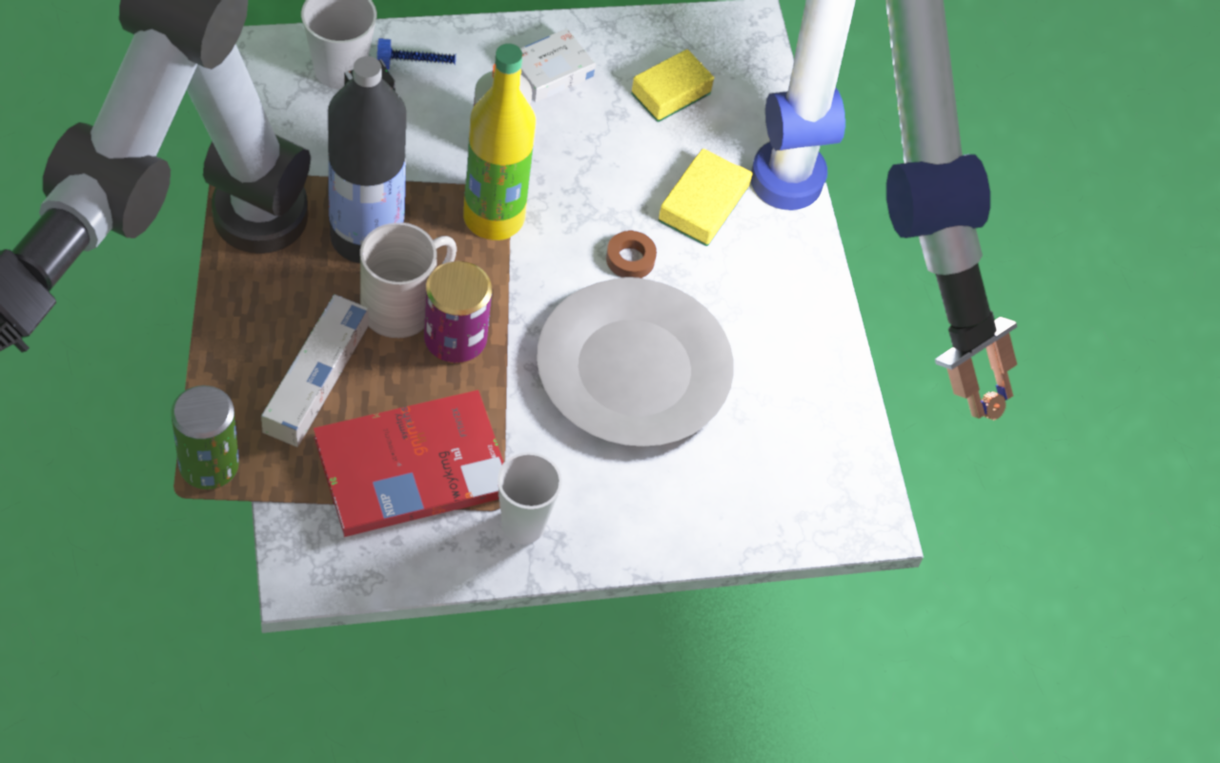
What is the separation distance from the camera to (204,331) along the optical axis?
8.004 ft

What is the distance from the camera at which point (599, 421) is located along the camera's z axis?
2.417 metres

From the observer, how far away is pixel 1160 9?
3882mm

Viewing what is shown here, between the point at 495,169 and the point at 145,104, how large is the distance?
1.610 ft

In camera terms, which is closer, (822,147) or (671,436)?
(671,436)

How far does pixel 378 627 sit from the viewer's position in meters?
3.072

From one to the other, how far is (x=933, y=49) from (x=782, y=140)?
1.708 feet

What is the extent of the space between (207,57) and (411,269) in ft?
1.602

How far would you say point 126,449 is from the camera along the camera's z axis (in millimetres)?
3183

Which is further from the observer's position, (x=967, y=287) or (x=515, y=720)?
(x=515, y=720)

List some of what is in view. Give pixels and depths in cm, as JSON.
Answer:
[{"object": "mug", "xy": [398, 263], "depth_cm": 247.7}, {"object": "cup", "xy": [337, 35], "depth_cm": 266.0}]

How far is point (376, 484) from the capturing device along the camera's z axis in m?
2.334

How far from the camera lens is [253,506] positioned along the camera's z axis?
2.330 m

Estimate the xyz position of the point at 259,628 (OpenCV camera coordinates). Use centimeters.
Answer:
(-50.9, 36.0, 305.1)

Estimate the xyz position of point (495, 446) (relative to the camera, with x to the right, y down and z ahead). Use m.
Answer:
(-0.130, 0.074, 2.375)

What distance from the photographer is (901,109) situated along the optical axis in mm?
2003

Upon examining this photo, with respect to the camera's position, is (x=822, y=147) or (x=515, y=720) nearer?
(x=515, y=720)

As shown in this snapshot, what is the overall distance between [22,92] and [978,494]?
67.39 inches
